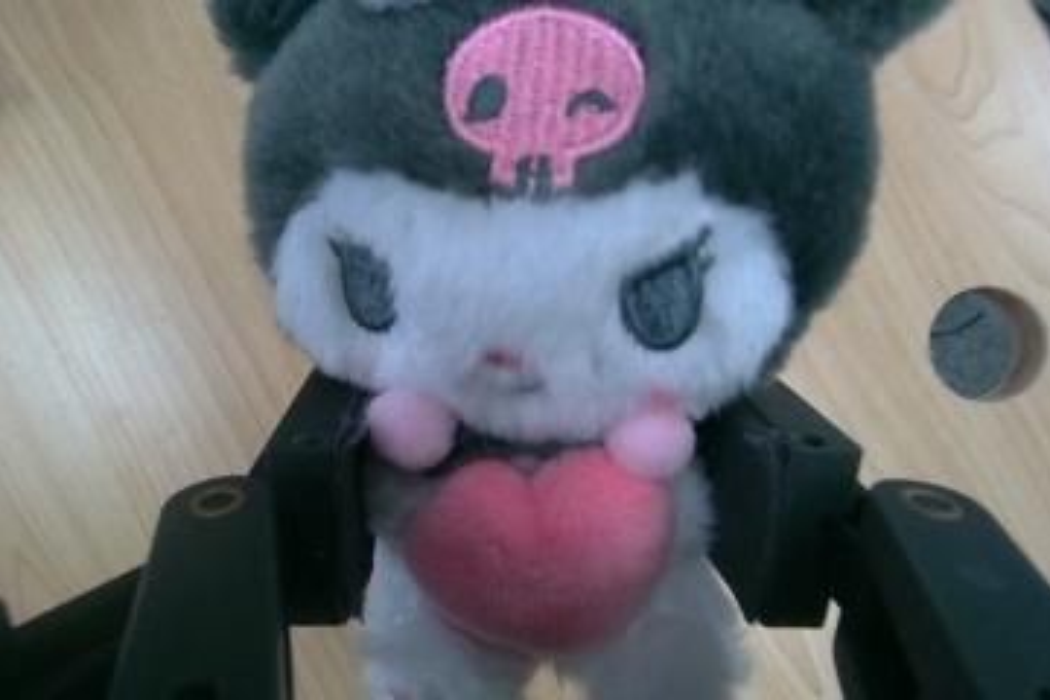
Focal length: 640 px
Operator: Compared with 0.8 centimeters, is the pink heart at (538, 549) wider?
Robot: yes
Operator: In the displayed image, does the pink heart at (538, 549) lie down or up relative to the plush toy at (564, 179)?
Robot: down
